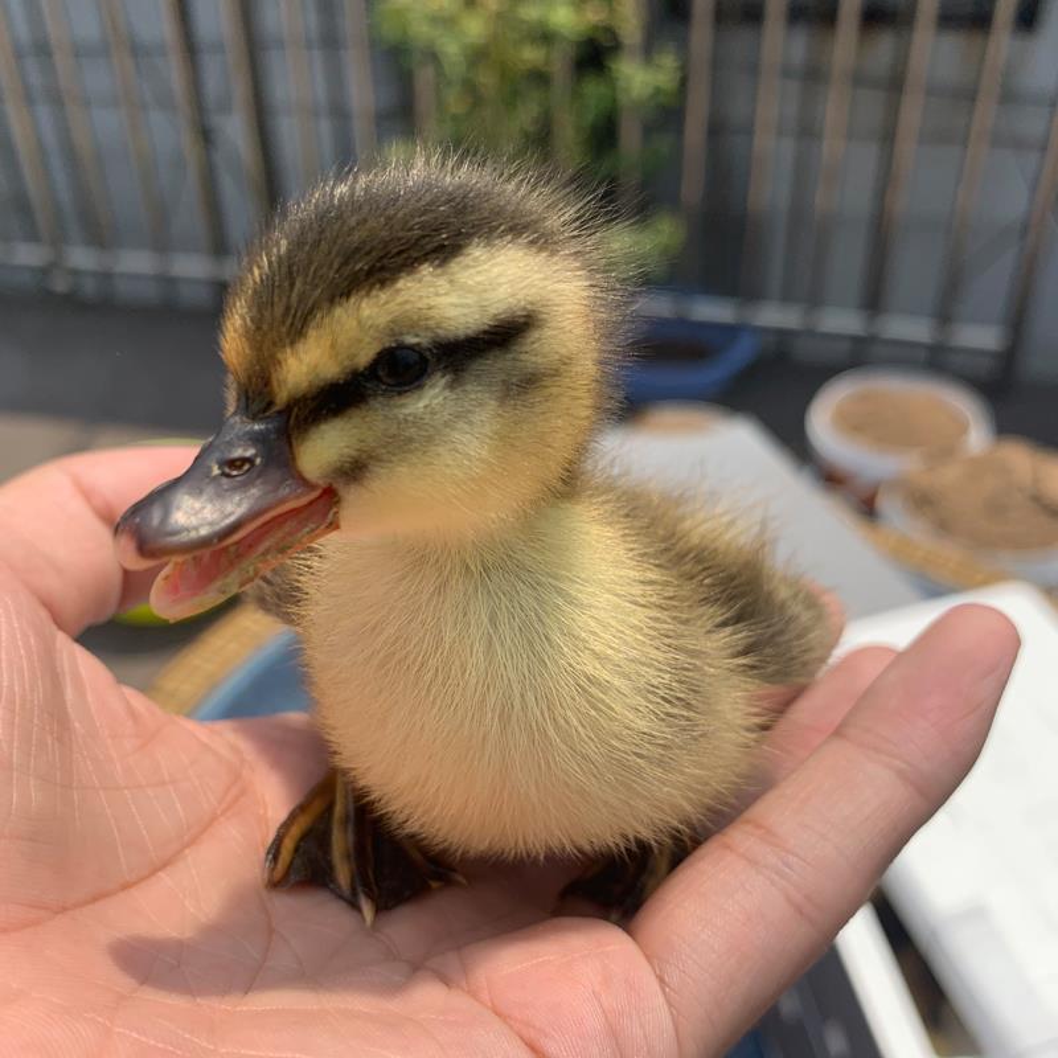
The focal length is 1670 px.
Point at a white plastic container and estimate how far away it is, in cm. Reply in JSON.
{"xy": [881, 460], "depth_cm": 103.0}
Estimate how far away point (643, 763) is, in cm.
48.6
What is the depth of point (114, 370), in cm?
132.4
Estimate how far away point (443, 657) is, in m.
0.472
